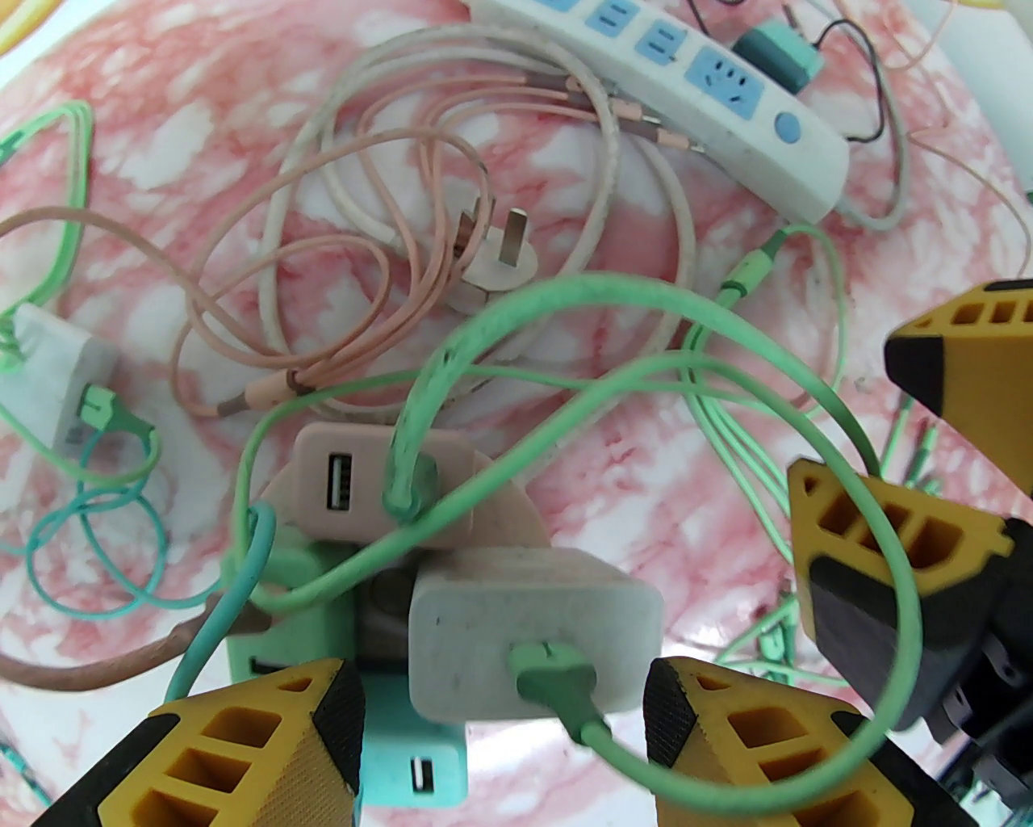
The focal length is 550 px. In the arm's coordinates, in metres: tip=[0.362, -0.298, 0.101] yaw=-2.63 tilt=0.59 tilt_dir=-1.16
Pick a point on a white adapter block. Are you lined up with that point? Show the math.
White adapter block: pixel (478, 601)
Where the gripper would land: (469, 650)
Gap right in the image: about 0.002 m
Gap up in the image: about 0.010 m
Image right, in the arm's axes = (cos(yaw), sin(yaw)) = (cos(-2.63), sin(-2.63)) = (-0.872, -0.490)
Image up, in the arm's axes = (-sin(yaw), cos(yaw)) = (0.490, -0.872)
Move = gap right * image right + gap up * image up = 0.002 * (-0.872, -0.490) + 0.010 * (0.490, -0.872) = (0.003, -0.010) m
New position = tip + move = (0.362, -0.298) + (0.003, -0.010) = (0.365, -0.308) m
Distance to move = sqrt(0.003^2 + (-0.010)^2) = 0.010 m
Lined up (within 0.02 m)? 0.010 < 0.02, so yes
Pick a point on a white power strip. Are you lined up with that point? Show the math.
White power strip: pixel (751, 128)
Where the gripper would land: (469, 650)
Gap right in the image: about 0.118 m
Gap up in the image: about 0.173 m
Image right, in the arm's axes = (cos(yaw), sin(yaw)) = (cos(-2.63), sin(-2.63)) = (-0.872, -0.490)
Image up, in the arm's axes = (-sin(yaw), cos(yaw)) = (0.490, -0.872)
Move = gap right * image right + gap up * image up = 0.118 * (-0.872, -0.490) + 0.173 * (0.490, -0.872) = (-0.018, -0.209) m
New position = tip + move = (0.362, -0.298) + (-0.018, -0.209) = (0.344, -0.507) m
Distance to move = sqrt((-0.018)^2 + (-0.209)^2) = 0.210 m
Lined up (within 0.02 m)? 0.210 >= 0.02, so no
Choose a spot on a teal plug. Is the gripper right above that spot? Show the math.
Teal plug: pixel (772, 47)
Where the gripper would land: (469, 650)
Gap right in the image: about 0.150 m
Gap up in the image: about 0.239 m
Image right, in the arm's axes = (cos(yaw), sin(yaw)) = (cos(-2.63), sin(-2.63)) = (-0.872, -0.490)
Image up, in the arm's axes = (-sin(yaw), cos(yaw)) = (0.490, -0.872)
Move = gap right * image right + gap up * image up = 0.150 * (-0.872, -0.490) + 0.239 * (0.490, -0.872) = (-0.014, -0.282) m
New position = tip + move = (0.362, -0.298) + (-0.014, -0.282) = (0.348, -0.580) m
Distance to move = sqrt((-0.014)^2 + (-0.282)^2) = 0.282 m
Lined up (within 0.02 m)? 0.282 >= 0.02, so no
